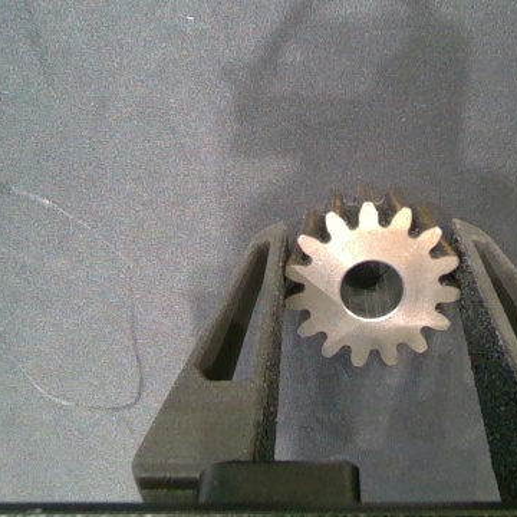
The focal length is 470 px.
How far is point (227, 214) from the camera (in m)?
0.13
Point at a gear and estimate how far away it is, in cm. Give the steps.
Pixel: (372, 293)
Opposite edges: (372, 203), (372, 349)
Size in the image = 349 - 203 = 146 px
Actual size ≈ 3.7 cm
Distance from the camera = focal length * actual size / size in the image = 470 * 3.7 / 146 = 11.9 cm
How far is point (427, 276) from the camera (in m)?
0.11
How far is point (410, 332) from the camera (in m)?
0.11
